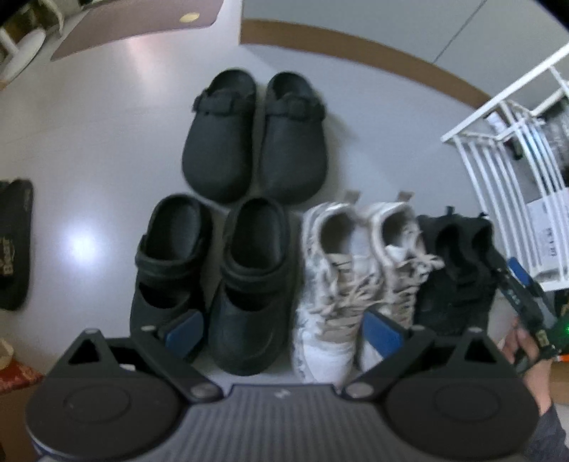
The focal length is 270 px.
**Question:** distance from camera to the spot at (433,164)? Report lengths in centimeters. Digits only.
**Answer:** 50.6

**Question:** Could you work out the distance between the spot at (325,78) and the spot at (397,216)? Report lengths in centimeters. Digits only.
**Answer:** 37.8

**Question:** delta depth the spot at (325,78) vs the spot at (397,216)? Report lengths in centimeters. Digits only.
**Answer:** 14.0

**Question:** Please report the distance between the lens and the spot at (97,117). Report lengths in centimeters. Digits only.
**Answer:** 40.2

